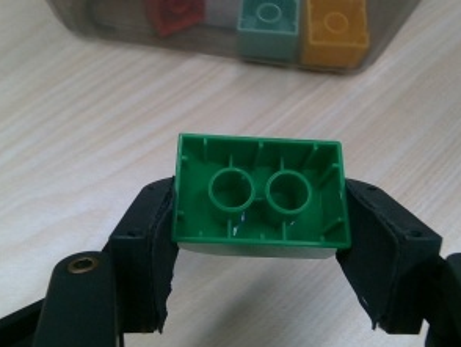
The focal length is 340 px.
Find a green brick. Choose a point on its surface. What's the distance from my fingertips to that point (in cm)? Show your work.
Where the fingertips would meet: pixel (257, 211), depth: about 11.4 cm
Green brick: pixel (262, 197), depth: about 9.6 cm
Ahead = object depth - fingertip depth = 9.6 - 11.4 = -1.8 cm
Right of the fingertips: about 0.0 cm
Down from the fingertips: about -0.5 cm
Total distance = sqrt(ahead^2 + right^2 + down^2) = sqrt((-1.8)^2 + 0.0^2 + (-0.5)^2) = 1.9 cm
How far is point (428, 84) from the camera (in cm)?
20.3
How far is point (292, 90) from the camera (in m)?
0.196
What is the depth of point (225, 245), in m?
0.091
